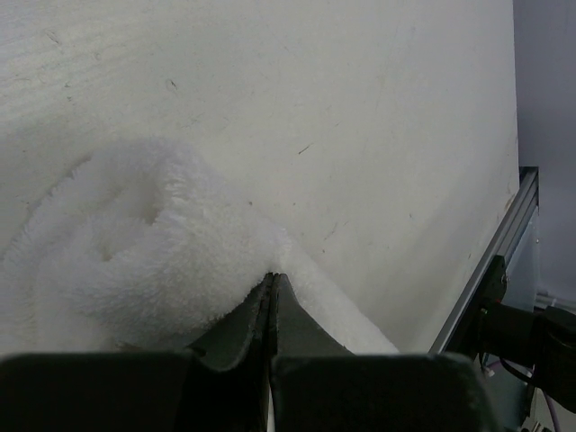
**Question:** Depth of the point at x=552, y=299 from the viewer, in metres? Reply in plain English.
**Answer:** Measured from the camera, the point at x=552, y=299 is 0.689 metres away.

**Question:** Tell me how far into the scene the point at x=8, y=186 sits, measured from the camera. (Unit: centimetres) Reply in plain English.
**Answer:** Seen from the camera, the point at x=8, y=186 lies at a depth of 11.1 centimetres.

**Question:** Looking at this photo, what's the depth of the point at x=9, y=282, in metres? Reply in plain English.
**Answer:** The point at x=9, y=282 appears at a camera distance of 0.113 metres.

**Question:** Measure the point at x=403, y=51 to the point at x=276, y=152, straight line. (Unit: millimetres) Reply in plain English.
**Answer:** As the crow flies, the point at x=403, y=51 to the point at x=276, y=152 is 148 millimetres.

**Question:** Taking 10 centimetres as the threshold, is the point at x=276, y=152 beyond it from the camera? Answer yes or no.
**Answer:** Yes

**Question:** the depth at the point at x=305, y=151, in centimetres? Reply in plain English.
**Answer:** From the lens, the point at x=305, y=151 is about 20.3 centimetres away.

